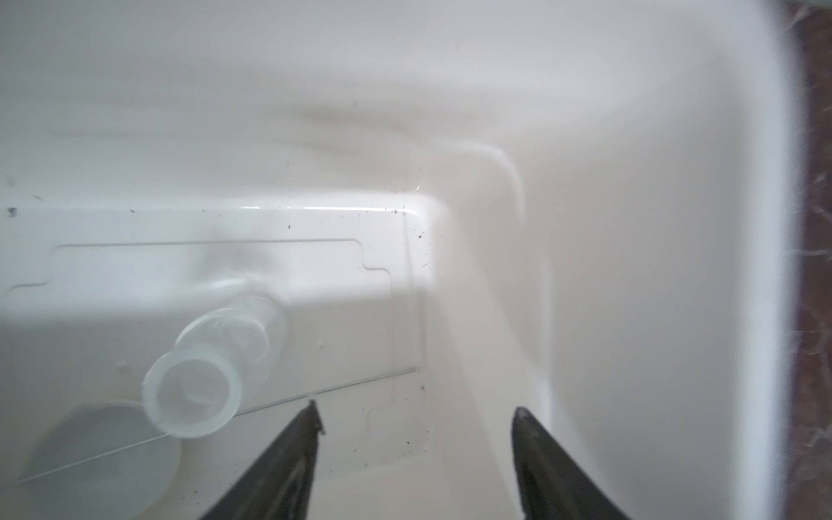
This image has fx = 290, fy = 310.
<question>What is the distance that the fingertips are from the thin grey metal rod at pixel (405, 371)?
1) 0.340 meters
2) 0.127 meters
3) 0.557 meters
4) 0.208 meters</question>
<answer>2</answer>
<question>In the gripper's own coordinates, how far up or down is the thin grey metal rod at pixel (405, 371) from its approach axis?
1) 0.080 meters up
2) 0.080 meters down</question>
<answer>2</answer>
